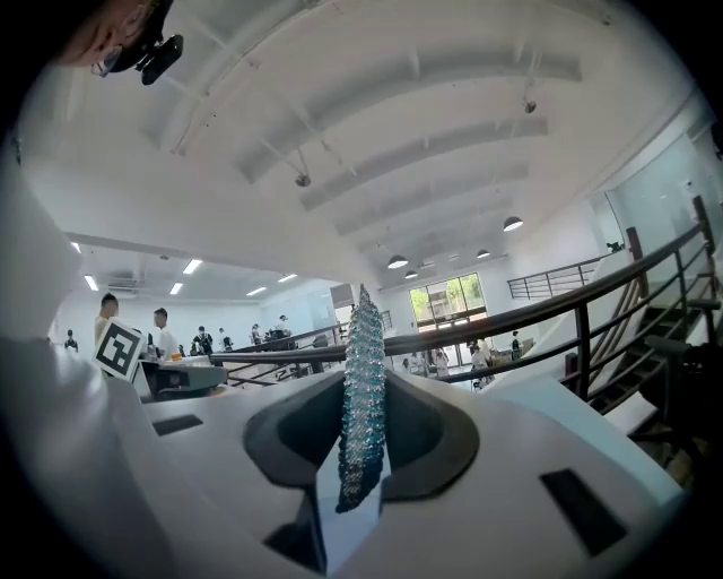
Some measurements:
How far away does the spot at (x=246, y=240) sit from the point where this was shot? A rough figure will do.
Roughly 226 cm from the viewpoint.
Does the scrubber at (x=364, y=372) fall at a range of less than 20 cm from the camera?
Yep
Depth comparison between the spot at (x=364, y=128) and the spot at (x=259, y=186): which is farther?
The spot at (x=259, y=186) is further away.
What is the depth value of the spot at (x=245, y=222)? A rough figure will do.
That's 226 cm.
The spot at (x=264, y=245) vs the spot at (x=233, y=261): is the first one nearer the camera?
Nope
what is distance of the spot at (x=366, y=167) to the camera
A rough figure will do.
It's 297 cm away.
